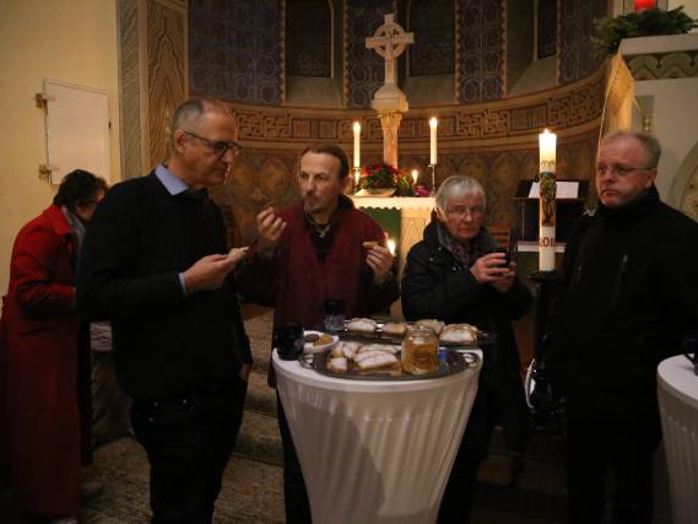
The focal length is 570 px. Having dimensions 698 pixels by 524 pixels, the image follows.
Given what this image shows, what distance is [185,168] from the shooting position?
5.56 feet

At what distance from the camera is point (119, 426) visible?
358 cm

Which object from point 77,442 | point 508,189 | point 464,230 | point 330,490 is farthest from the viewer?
point 508,189

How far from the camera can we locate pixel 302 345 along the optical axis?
5.63 ft

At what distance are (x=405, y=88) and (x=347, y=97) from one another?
2.78ft

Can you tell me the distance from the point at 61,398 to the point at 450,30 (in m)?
7.21

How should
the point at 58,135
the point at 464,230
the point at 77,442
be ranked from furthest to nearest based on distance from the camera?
the point at 58,135, the point at 77,442, the point at 464,230

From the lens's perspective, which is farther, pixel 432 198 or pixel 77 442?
pixel 432 198

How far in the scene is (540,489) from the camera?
2.75 m

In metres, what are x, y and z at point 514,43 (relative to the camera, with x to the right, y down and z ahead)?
(2.15, -2.84, 7.34)

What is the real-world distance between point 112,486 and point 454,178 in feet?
7.68

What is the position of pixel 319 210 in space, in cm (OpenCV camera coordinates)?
(-11, -19, 211)

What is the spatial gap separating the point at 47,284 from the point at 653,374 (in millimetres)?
2348

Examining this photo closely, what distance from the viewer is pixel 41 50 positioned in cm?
443

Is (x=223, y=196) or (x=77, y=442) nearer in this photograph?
(x=77, y=442)

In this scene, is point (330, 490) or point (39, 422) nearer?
point (330, 490)

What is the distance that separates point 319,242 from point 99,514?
173 cm

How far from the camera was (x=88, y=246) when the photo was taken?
5.13 ft

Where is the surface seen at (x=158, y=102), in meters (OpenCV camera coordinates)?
(-1.99, -1.67, 5.94)

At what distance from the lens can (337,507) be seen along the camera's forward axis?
165 centimetres

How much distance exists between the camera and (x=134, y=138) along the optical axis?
5449 mm

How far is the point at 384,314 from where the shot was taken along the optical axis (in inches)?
188

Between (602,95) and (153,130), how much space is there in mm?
4611
